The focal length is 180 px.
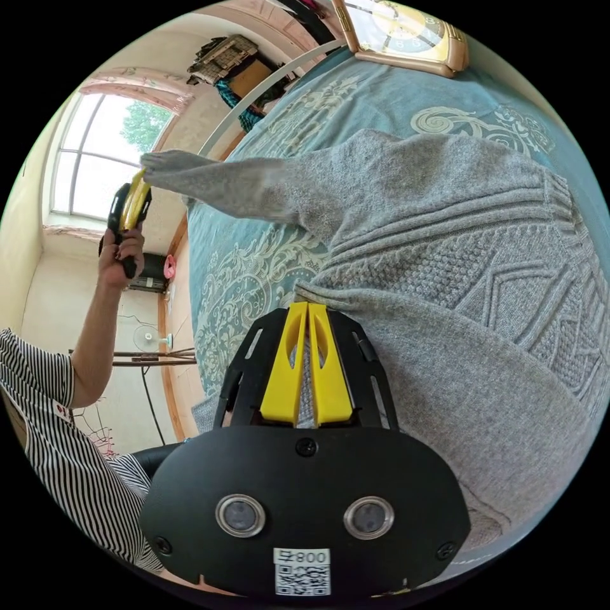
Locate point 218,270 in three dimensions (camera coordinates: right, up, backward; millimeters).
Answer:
(-264, 116, -481)

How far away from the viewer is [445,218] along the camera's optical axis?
0.157 m

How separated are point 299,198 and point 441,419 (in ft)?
1.240

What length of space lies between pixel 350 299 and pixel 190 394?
3.431 meters

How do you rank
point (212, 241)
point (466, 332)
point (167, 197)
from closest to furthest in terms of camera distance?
point (466, 332), point (212, 241), point (167, 197)

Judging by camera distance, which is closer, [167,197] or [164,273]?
[167,197]

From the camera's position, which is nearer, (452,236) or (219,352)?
(452,236)

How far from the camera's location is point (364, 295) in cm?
19.8

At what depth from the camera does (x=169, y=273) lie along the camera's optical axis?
3.553m

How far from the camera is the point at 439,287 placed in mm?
163

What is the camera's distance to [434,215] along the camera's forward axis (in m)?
0.162

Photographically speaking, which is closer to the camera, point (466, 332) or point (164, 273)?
point (466, 332)

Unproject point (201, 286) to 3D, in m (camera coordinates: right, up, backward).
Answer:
(-0.371, 0.078, -0.550)

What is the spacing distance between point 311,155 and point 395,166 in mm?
194

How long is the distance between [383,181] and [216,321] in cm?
49.2

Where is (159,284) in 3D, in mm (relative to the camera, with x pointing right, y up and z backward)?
(-4020, 660, -3785)

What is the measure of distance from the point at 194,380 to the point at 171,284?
275.1 cm

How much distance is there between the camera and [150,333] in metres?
3.370

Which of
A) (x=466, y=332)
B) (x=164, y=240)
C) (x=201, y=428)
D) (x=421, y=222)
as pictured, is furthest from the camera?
(x=164, y=240)

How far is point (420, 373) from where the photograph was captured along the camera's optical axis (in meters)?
0.164

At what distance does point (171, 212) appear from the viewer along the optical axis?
2898 mm

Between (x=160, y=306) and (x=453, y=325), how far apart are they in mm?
5585

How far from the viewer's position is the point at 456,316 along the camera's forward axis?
0.145m
